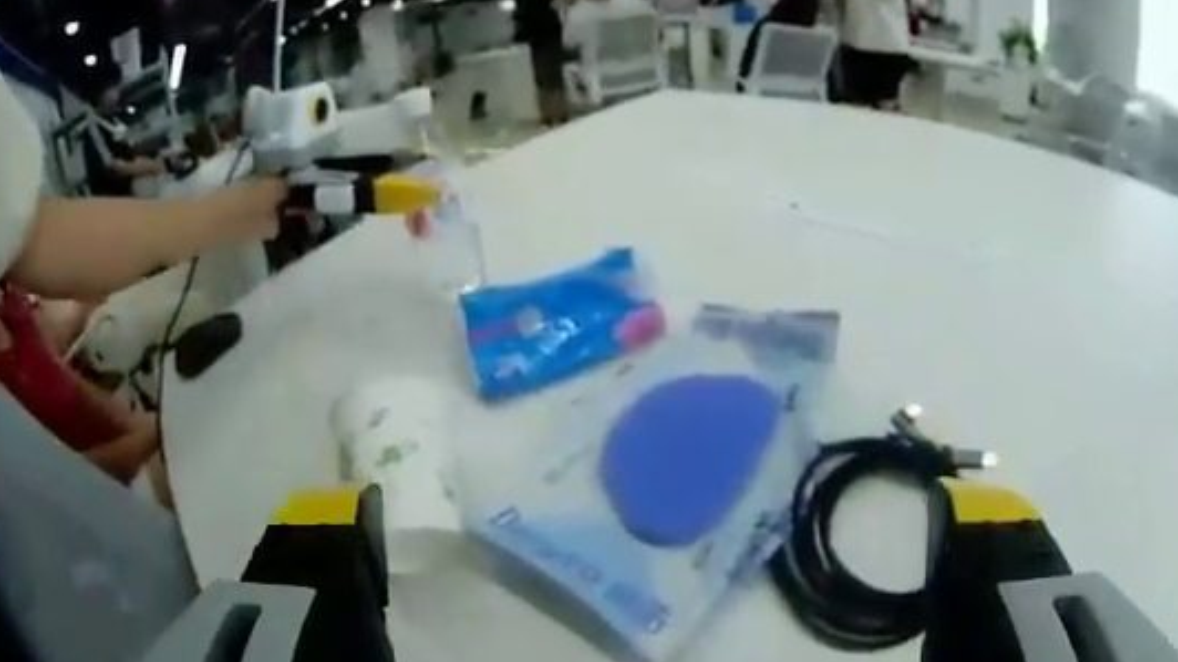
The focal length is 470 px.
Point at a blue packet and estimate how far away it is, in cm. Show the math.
Position in the image: (536, 333)
Edge pixels: (470, 350), (651, 298)
Apparent size = √((651 − 470)² + (350 − 298)²) = 188 px
Real size ≈ 12.7 cm
Distance = focal length × real size / apparent size = 470 × 12.7 / 188 = 31.8 cm
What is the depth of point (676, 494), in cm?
19.8
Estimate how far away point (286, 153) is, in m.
0.275
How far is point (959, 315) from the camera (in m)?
0.302
